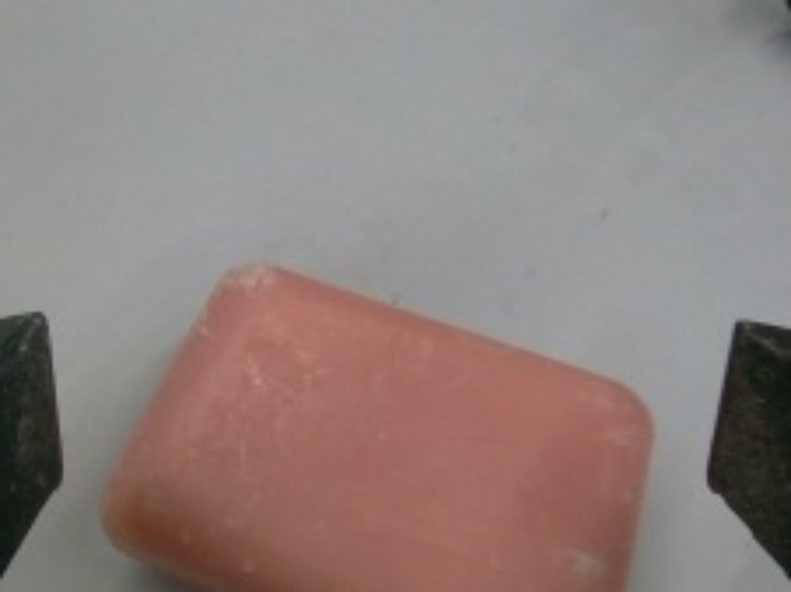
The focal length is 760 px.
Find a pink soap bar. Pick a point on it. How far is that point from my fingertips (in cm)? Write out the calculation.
Where the fingertips would meet: at (373, 359), depth: about 11.4 cm
Pink soap bar: at (383, 474), depth: about 11.0 cm
Forward = object depth - fingertip depth = 11.0 - 11.4 = -0.4 cm
Right of the fingertips: about 0.1 cm
Down from the fingertips: about 1.7 cm
Distance = sqrt(forward^2 + right^2 + down^2) = sqrt((-0.4)^2 + 0.1^2 + 1.7^2) = 1.7 cm
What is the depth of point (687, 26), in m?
0.205
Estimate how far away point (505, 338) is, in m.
0.156
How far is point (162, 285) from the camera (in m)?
0.163
